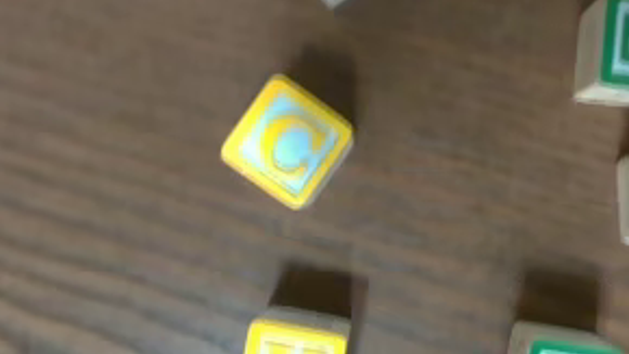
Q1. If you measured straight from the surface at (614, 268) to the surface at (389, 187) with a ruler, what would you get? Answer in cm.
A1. Around 8.4 centimeters

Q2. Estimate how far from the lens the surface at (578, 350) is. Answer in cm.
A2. Around 20.6 centimeters

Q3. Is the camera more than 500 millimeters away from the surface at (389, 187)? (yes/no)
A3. No

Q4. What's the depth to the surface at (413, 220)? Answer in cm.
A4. Around 24.2 centimeters

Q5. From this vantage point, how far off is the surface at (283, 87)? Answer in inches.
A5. Around 8.5 inches

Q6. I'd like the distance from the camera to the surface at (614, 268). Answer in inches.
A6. Around 9.2 inches

